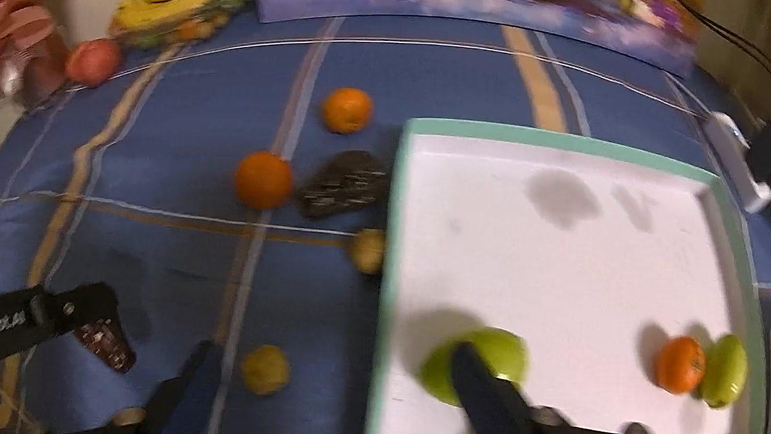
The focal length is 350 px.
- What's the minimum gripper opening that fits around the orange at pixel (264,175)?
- My estimate is 3.6 cm.
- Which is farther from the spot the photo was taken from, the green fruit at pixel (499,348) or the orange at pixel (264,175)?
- The orange is the farther one.
